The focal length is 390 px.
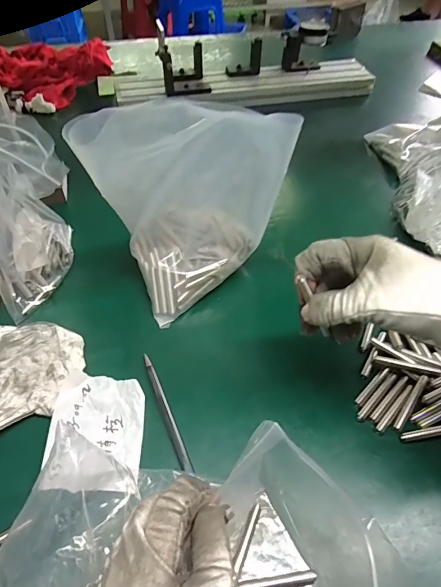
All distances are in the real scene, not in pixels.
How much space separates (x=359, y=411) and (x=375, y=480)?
55mm

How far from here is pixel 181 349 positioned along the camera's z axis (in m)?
0.385

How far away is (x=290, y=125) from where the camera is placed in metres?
0.282

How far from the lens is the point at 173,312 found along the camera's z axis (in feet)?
1.326

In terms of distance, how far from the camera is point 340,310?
26.3cm

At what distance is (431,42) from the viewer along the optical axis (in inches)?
37.09

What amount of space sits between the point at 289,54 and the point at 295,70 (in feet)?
0.103

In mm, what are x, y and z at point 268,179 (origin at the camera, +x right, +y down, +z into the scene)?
(41, -97, 334)

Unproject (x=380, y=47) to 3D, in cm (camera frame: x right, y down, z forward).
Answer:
(40.5, -62.3, 99.0)

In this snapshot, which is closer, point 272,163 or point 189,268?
point 272,163

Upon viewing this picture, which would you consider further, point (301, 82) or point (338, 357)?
point (301, 82)

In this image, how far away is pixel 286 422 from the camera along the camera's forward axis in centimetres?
34.1

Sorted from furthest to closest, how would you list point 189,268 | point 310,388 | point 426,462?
point 189,268 → point 310,388 → point 426,462

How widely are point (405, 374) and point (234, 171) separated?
0.791 ft

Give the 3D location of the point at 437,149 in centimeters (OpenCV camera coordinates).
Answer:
(34.8, -23.1, 62.8)

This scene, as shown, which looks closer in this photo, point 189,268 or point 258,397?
point 258,397

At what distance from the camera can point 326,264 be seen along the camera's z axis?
10.71 inches

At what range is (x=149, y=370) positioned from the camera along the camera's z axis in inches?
14.35

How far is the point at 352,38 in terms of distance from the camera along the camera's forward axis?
100.4 centimetres

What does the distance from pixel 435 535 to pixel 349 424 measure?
0.093 metres

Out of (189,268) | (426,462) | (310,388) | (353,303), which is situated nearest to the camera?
(353,303)

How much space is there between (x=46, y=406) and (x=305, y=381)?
229 millimetres

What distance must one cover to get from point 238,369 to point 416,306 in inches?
7.03
